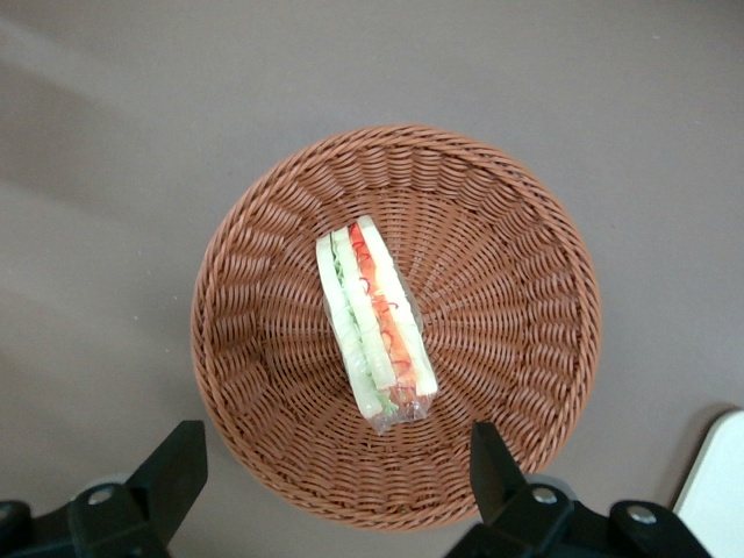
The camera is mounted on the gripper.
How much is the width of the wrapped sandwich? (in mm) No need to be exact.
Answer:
Around 50 millimetres.
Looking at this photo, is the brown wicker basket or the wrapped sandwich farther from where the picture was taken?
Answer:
The brown wicker basket.
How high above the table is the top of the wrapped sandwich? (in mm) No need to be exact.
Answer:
Around 125 millimetres.
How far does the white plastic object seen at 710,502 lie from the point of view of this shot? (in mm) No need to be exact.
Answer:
Around 396 millimetres.
